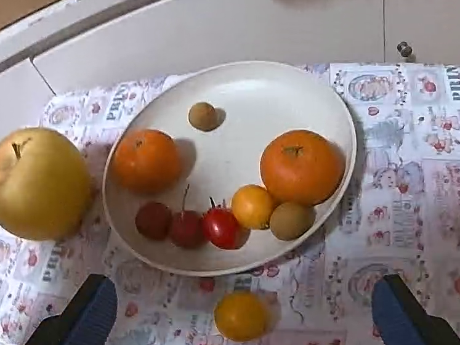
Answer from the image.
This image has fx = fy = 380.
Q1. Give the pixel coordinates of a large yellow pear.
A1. [37, 185]

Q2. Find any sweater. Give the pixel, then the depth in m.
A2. This photo doesn't show any sweater.

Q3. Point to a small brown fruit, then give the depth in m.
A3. [204, 116], 0.310 meters

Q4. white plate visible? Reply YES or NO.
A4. YES

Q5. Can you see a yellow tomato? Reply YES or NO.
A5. YES

